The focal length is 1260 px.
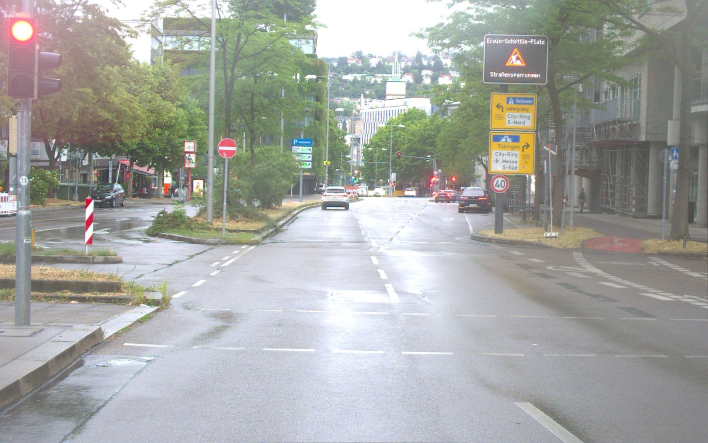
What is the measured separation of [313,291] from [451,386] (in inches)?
395

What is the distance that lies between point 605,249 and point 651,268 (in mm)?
7531

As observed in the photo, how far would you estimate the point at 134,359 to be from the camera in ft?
37.7

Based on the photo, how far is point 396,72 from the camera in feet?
137

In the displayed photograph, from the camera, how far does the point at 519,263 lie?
29.6m

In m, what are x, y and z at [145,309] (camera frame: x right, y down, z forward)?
(-2.63, 1.17, 16.11)

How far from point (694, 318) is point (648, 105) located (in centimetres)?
5208

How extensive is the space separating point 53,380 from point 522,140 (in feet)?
107

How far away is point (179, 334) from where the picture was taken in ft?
45.2

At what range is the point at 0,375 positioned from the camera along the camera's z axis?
31.3ft

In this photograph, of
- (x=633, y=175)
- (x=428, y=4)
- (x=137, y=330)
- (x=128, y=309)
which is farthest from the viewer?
(x=633, y=175)

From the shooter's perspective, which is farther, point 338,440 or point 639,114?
point 639,114

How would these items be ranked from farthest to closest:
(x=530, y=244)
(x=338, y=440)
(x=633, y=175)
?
(x=633, y=175) > (x=530, y=244) > (x=338, y=440)

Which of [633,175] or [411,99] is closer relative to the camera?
[411,99]

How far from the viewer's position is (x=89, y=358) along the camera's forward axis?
1155 cm

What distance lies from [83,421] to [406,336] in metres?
5.98

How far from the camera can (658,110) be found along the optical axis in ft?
216

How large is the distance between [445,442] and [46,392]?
3.34m

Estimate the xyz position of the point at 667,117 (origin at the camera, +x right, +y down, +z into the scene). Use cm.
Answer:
(1647, -512, 6580)

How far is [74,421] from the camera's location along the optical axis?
8.54 meters

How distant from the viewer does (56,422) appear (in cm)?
863

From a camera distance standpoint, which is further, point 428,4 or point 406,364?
point 428,4

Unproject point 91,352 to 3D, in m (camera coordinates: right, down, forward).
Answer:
(-2.40, 1.24, 11.65)
